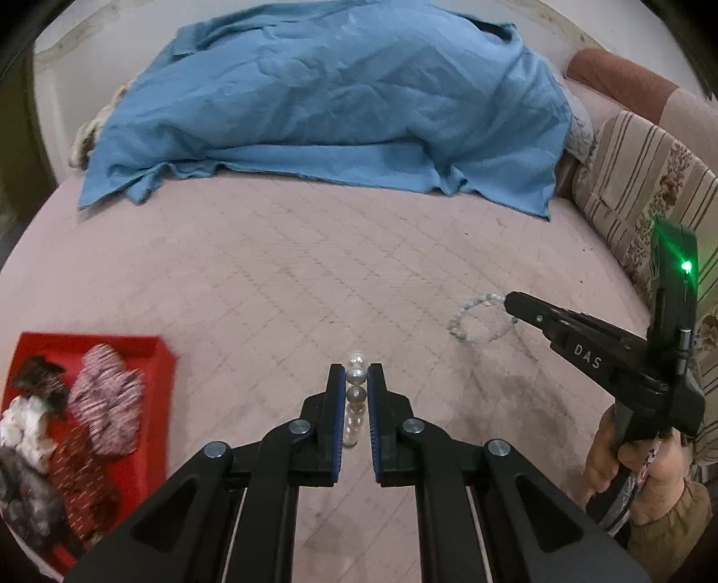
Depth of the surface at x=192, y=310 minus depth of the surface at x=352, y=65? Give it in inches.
-3.1 inches
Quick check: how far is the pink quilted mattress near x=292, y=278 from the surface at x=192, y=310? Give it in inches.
4.1 inches
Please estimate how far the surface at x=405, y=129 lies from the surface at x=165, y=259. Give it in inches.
15.7 inches
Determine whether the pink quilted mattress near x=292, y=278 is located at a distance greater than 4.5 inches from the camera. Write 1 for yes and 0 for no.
1
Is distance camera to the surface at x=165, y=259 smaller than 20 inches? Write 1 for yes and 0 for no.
1
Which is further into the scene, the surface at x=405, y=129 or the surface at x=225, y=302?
The surface at x=405, y=129
